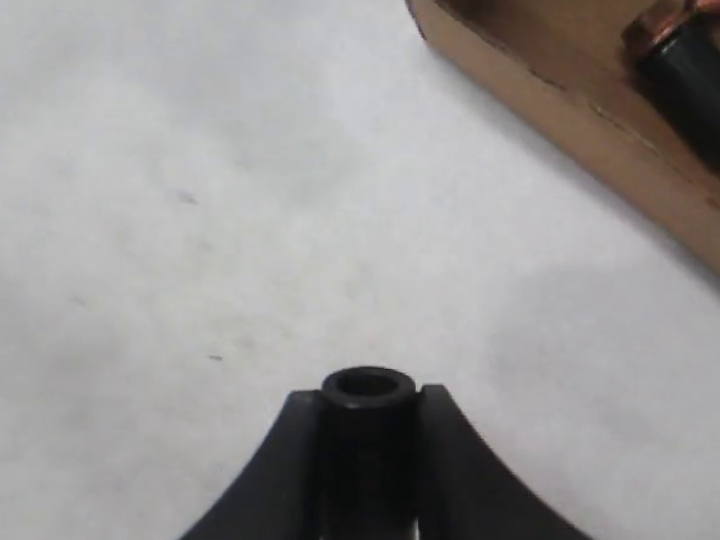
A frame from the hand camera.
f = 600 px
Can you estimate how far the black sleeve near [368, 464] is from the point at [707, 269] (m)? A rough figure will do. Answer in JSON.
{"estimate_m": 0.13}

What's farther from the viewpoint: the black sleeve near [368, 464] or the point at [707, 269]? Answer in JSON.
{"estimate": "point at [707, 269]"}

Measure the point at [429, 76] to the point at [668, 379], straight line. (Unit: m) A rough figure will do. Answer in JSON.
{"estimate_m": 0.12}

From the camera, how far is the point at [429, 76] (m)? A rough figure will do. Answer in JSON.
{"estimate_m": 0.20}

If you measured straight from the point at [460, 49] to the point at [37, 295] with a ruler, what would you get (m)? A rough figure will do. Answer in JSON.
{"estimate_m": 0.19}

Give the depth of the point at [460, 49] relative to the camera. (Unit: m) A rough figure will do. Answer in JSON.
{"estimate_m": 0.18}

